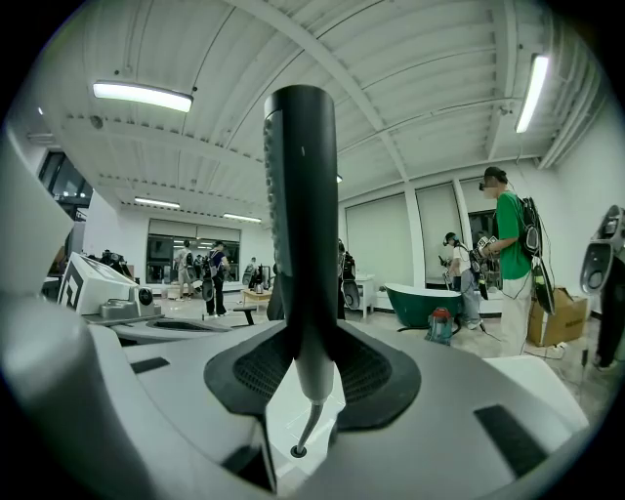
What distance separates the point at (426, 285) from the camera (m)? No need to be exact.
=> Depth: 2.48 m.
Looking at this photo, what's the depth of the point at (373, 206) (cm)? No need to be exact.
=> 337 cm, roughly.
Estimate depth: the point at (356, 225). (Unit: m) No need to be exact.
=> Somewhere near 3.65 m.
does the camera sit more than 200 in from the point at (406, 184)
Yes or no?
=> No.
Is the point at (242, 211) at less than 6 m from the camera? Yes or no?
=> Yes.
